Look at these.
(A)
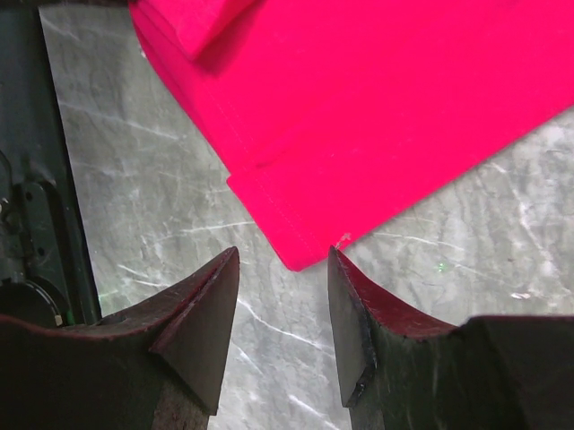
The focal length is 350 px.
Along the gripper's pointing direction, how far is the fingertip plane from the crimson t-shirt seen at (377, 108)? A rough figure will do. Along the gripper's pointing direction, the crimson t-shirt seen at (377, 108) lies ahead of the fingertips by 82 mm.
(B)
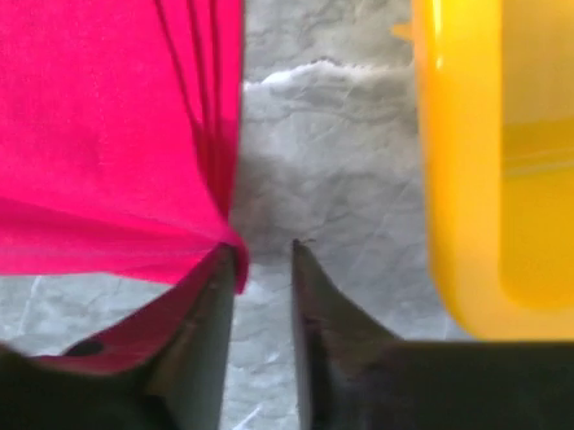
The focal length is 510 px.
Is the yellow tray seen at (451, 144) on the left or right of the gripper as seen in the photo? The yellow tray seen at (451, 144) is positioned to the gripper's right.
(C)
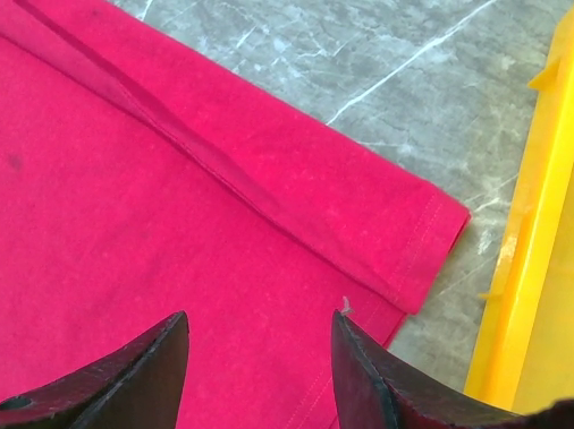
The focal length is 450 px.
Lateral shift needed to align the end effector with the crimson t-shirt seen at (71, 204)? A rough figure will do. The sideways correction needed to align the end effector with the crimson t-shirt seen at (71, 204) is 120 mm left.
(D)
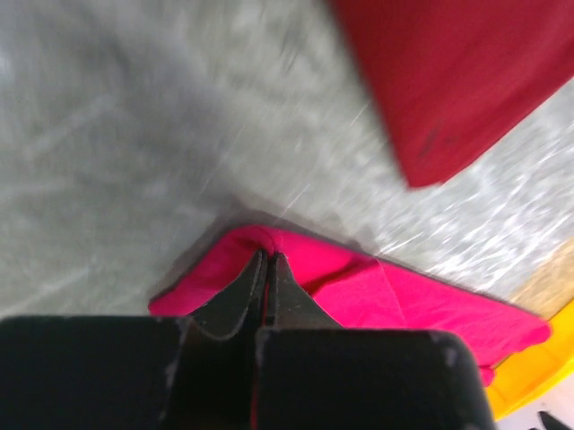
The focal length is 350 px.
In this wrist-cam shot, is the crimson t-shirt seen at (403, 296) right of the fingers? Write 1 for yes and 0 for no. 1
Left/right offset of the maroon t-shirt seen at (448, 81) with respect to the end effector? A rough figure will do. The TCP must translate sideways to align with the maroon t-shirt seen at (448, 81), by 70 mm right.
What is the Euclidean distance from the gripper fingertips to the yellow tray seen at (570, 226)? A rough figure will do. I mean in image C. Measured at the fingertips, my distance to the yellow tray seen at (570, 226) is 213 mm.
